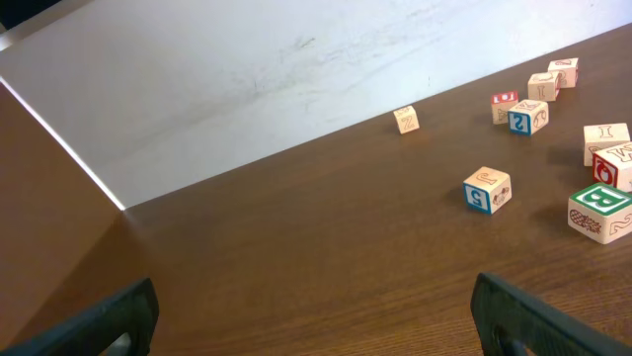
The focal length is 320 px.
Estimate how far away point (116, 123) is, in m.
0.62
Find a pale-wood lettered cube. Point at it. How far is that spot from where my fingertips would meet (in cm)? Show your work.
Where the fingertips would meet: pixel (313, 292), depth: about 9.5 cm
Pale-wood lettered cube: pixel (488, 183), depth: about 30.4 cm
Forward = object depth - fingertip depth = 30.4 - 9.5 = 20.9 cm
Right of the fingertips: about 16.4 cm
Down from the fingertips: about -3.0 cm
Distance = sqrt(forward^2 + right^2 + down^2) = sqrt(20.9^2 + 16.4^2 + (-3.0)^2) = 26.7 cm
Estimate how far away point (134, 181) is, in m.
0.69
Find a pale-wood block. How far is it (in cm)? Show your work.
Pixel: (567, 65)
Edge pixels: (563, 59), (563, 87)
Apparent size = 87 - 59 = 28 px
Real size: about 3.7 cm
Depth = focal length * real size / apparent size = 320 * 3.7 / 28 = 42.3 cm
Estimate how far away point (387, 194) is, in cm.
39.9
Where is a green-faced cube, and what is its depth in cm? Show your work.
Pixel: (599, 206)
Edge pixels: (599, 183), (599, 241)
Apparent size = 241 - 183 = 58 px
Real size: about 4.6 cm
Depth = focal length * real size / apparent size = 320 * 4.6 / 58 = 25.4 cm
